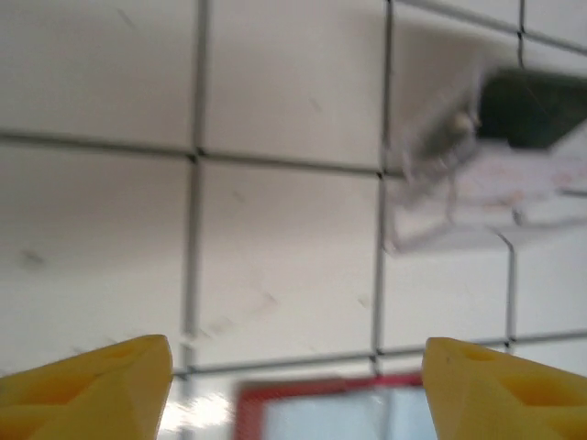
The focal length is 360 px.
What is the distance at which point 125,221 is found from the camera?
0.513 ft

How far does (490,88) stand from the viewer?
0.147 metres

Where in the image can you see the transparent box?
(459,192)

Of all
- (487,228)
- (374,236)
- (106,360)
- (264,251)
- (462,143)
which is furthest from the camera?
(487,228)

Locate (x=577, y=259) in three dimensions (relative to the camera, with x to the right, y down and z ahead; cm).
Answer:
(20.0, 2.6, 25.2)

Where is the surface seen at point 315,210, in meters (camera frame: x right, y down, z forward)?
(0.012, -0.006, 0.186)

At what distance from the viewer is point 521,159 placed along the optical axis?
161mm

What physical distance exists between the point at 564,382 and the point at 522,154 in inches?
4.78

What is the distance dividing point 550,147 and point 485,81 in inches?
3.26

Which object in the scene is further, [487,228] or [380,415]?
[487,228]

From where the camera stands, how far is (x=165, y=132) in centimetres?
16.2

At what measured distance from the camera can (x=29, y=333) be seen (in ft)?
0.476

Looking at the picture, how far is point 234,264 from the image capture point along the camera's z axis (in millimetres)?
172

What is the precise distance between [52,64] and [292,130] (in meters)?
0.105

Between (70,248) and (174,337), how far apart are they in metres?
0.059

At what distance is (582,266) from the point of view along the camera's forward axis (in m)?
0.254

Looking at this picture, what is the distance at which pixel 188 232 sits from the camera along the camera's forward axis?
165 millimetres
